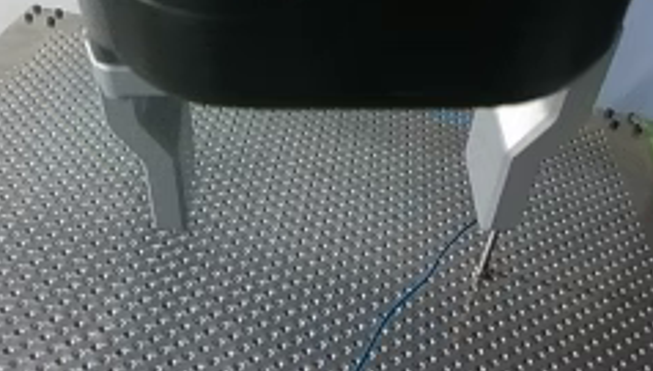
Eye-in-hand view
A string stretched from point x=429, y=339 to point x=267, y=355 would measure fourteen centimetres.
Relative to the camera, point x=31, y=333 sits at a depth of sixty-three centimetres.
Taking depth into account, point x=122, y=333 and point x=615, y=331 are forty-three centimetres apart.
Point x=615, y=331 lies at roughly seventy-five centimetres from the camera.
Along the camera's viewing axis, point x=209, y=284 is seventy-one centimetres out.
In camera coordinates, point x=429, y=339 has a depth of seventy centimetres.
The depth at point x=122, y=333 is sixty-four centimetres.
A string stretched from point x=209, y=284 to point x=506, y=347 would measure twenty-five centimetres.
